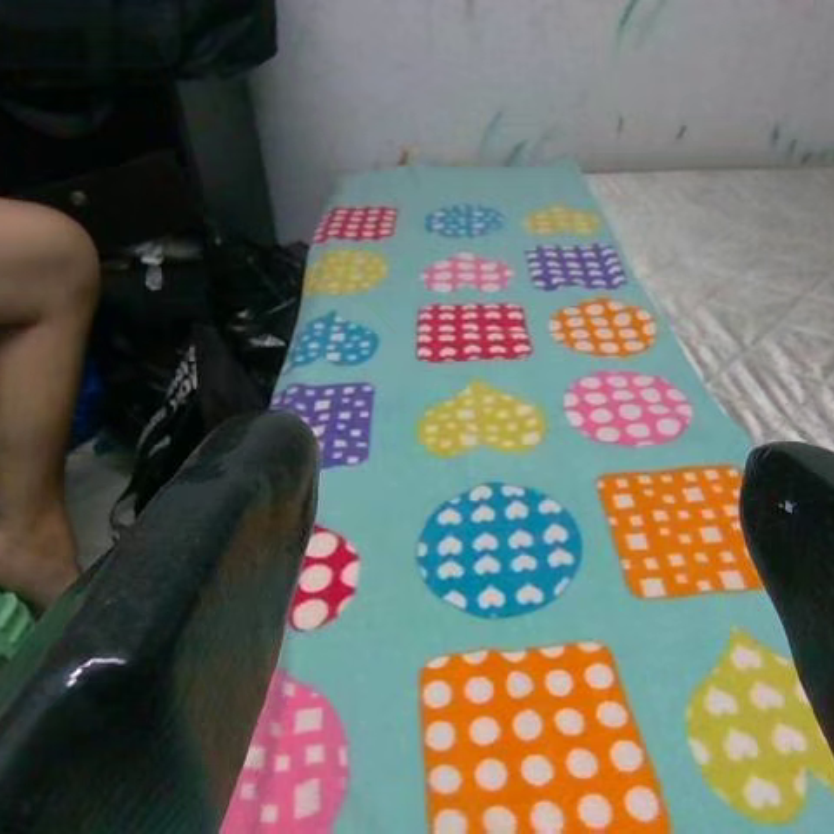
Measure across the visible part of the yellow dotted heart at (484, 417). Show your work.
True size ≈ 12.2 cm
Endpoints: (421, 422), (541, 413)
Apparent size = √((541 - 421)² + (422 - 413)²) = 120 px
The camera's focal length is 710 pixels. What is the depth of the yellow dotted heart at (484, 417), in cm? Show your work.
Depth = focal length · true size / apparent size = 710 · 12.2 / 120 = 72.2 cm
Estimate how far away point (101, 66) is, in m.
0.87
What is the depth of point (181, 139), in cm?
94.0
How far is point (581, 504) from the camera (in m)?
0.62
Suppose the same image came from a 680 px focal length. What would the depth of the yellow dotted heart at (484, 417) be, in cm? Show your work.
Depth = focal length · true size / apparent size = 680 · 12.2 / 120 = 69.1 cm
